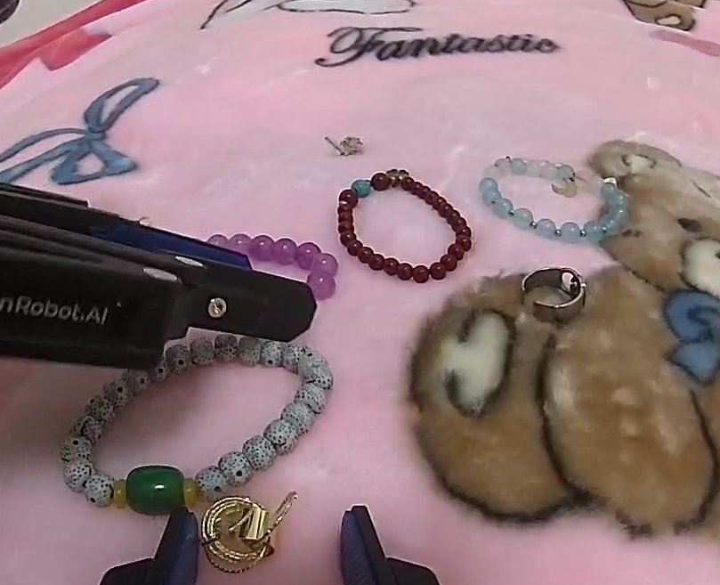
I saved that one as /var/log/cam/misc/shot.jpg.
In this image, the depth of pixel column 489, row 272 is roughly 18 centimeters.
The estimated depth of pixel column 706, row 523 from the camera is 11 centimeters.
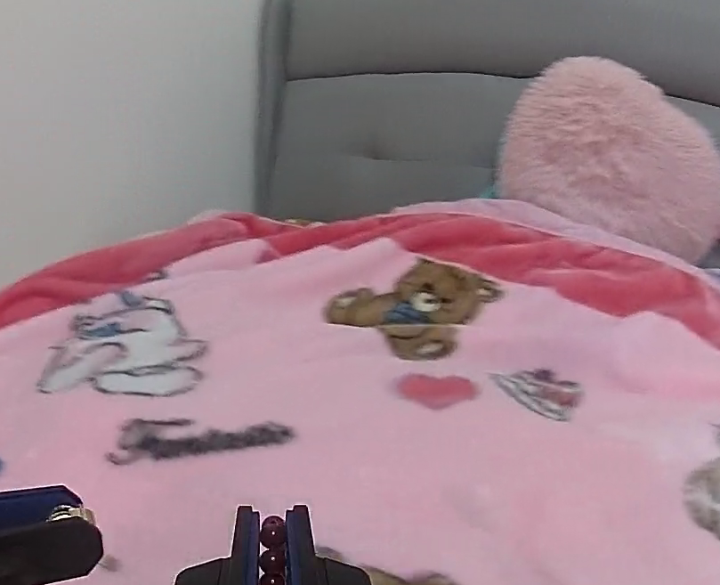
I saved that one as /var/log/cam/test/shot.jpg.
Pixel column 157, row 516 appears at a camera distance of 38 centimeters.
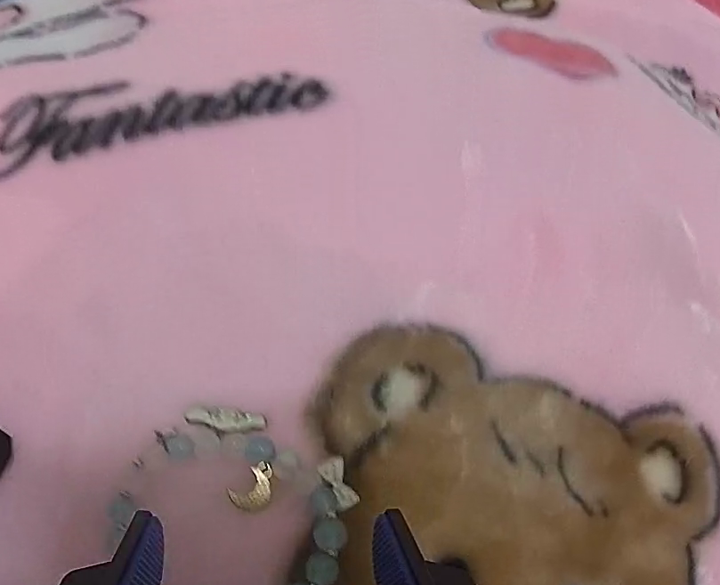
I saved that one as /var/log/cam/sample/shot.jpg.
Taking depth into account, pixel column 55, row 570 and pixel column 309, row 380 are 9 centimeters apart.
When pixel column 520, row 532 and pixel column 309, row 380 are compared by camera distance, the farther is pixel column 309, row 380.
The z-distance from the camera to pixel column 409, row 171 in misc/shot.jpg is 24 centimeters.
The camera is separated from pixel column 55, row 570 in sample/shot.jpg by 11 centimeters.
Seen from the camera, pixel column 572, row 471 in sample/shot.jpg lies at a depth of 15 centimeters.
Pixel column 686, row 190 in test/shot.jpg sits 76 centimeters from the camera.
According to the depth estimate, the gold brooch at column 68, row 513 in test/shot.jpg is 13 centimeters from the camera.
